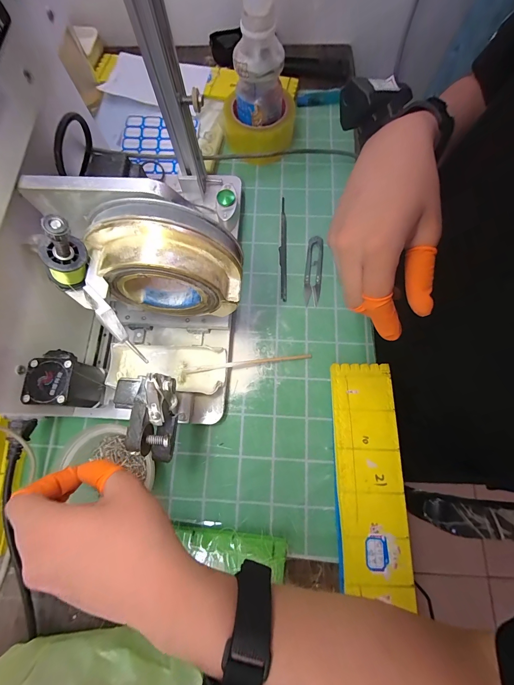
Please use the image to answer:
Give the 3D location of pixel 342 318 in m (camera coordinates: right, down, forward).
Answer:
(0.113, -0.032, 0.377)

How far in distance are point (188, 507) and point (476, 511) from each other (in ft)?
1.135

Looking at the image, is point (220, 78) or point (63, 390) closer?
point (63, 390)

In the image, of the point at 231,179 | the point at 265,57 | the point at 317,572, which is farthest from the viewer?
the point at 231,179

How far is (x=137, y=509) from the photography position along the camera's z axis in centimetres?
19.6

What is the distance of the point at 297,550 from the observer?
0.996 feet

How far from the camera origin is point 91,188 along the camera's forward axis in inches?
7.25

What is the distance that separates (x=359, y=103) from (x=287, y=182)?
0.613ft

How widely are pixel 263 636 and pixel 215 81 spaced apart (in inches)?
26.27

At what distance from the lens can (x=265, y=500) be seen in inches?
12.50

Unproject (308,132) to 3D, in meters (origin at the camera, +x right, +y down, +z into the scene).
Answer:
(0.082, -0.332, 0.451)

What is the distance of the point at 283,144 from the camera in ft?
1.386

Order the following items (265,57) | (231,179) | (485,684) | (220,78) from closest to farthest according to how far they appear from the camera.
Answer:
(485,684), (265,57), (231,179), (220,78)

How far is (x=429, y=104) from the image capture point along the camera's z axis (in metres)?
0.235

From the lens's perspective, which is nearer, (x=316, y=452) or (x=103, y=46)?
(x=316, y=452)

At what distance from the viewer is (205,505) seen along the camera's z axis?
0.315 m

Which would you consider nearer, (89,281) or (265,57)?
(89,281)

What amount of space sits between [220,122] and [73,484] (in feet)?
1.682

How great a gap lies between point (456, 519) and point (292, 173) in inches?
20.38

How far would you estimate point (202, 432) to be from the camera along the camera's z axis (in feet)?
1.114

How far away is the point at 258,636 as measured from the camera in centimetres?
16.2

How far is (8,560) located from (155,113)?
0.615 meters

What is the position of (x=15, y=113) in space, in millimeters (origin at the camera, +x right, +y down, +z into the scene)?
(-172, -163, 203)
